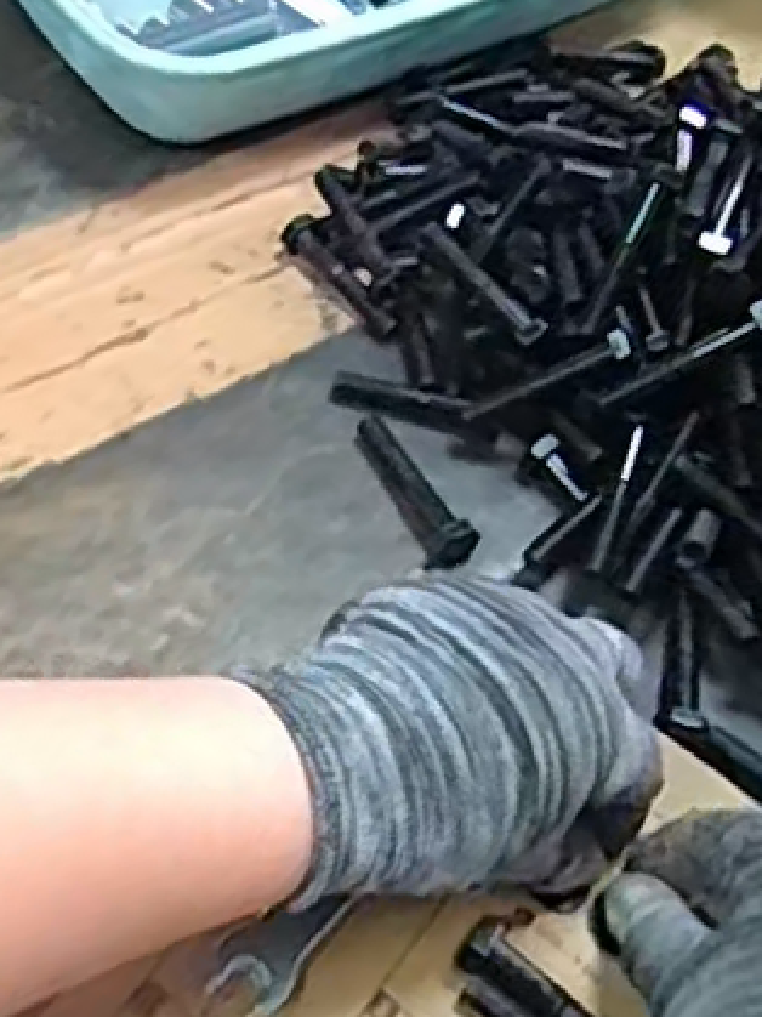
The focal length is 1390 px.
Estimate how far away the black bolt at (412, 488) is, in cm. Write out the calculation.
Opposite edges: (371, 415), (456, 569)
True span ≈ 5.9 cm
Span in the image = √((456 − 371)² + (569 − 415)²) = 176 px
Depth = focal length × true span ÷ span in the image = 1390 × 5.9 ÷ 176 = 46.6 cm
